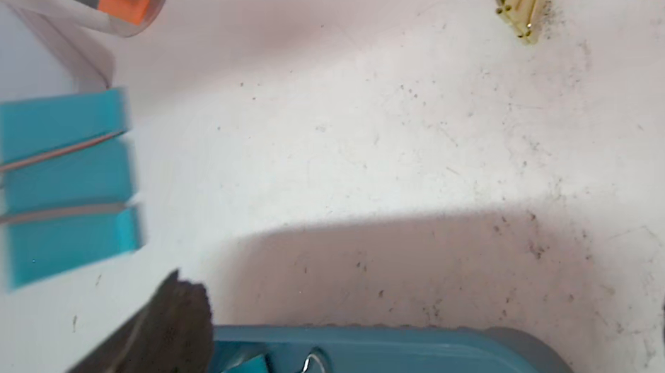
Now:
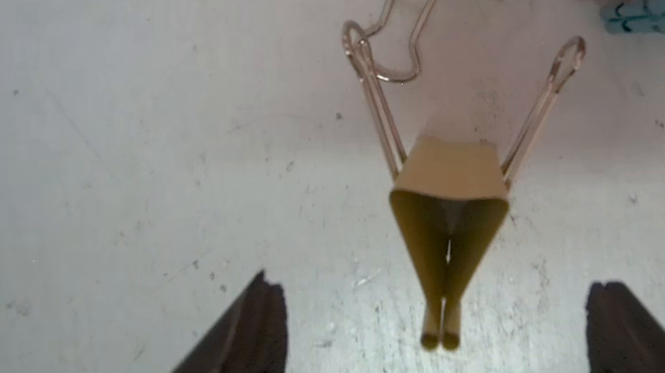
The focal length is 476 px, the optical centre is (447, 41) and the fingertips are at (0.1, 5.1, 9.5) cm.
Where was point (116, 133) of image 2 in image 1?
[364, 32]
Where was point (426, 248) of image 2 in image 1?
out of view
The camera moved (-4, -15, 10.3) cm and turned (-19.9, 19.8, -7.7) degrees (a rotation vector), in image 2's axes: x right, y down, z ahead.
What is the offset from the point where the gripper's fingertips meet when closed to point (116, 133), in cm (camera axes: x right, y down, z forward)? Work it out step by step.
Same point in image 1: (364, 32)
Lens distortion: small
Corrected for the turn = (364, 32) rotated by (19.9, -19.8, 7.7) degrees = (174, -184)
Shift in y = -184 - 133 = -317 px
Pixels from centre = -184 - 41 = -225 px
Depth = (focal length * move down - pixels from centre * move ahead) / shift = (476 * (-15) - (-225) * 10.3) / (-317) = (-7140 - (-2317.5)) / (-317) = -4822.5 / (-317) = 15.2 cm
Right of the camera ≈ -10.6 cm
Down from the camera ≈ 2.7 cm
Offset = (right, down, depth) - fingertips = (-10.6, 2.7, 15.2) - (0.1, 5.1, 9.5) = (-10.7, -2.4, 5.7) cm
Between the fingers? no
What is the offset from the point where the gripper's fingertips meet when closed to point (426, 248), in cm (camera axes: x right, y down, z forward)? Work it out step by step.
Same point in image 1: out of view, so can't triangulate
Estimated depth ≈ 10.4 cm
Right of the camera ≈ -0.4 cm
Down from the camera ≈ 4.2 cm
Offset = (right, down, depth) - fingertips = (-0.4, 4.2, 10.4) - (0.1, 5.1, 9.5) = (-0.5, -0.9, 0.9) cm
Between the fingers? maybe
